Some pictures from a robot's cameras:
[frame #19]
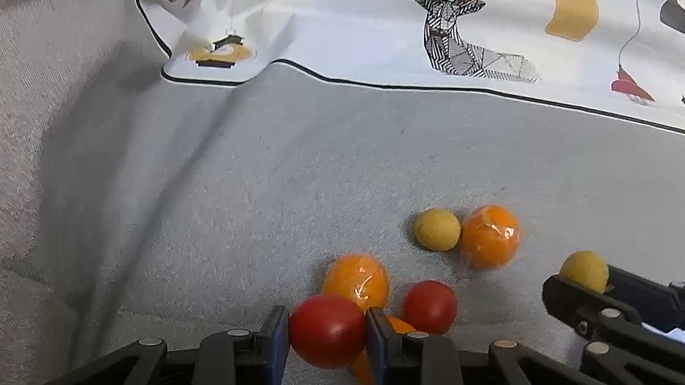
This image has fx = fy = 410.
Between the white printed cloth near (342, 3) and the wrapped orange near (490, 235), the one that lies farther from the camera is the white printed cloth.
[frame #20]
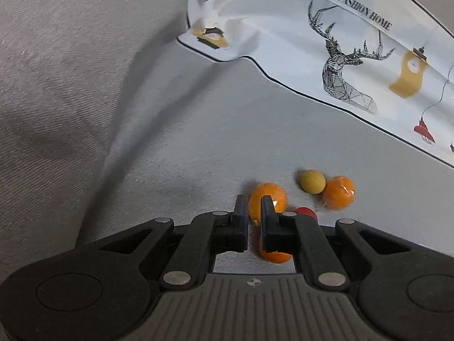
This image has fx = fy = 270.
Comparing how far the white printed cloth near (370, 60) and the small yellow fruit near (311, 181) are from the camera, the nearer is the small yellow fruit.
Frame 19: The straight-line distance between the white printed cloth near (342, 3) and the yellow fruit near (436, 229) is 27 cm.
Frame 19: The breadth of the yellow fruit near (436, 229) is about 3 cm.
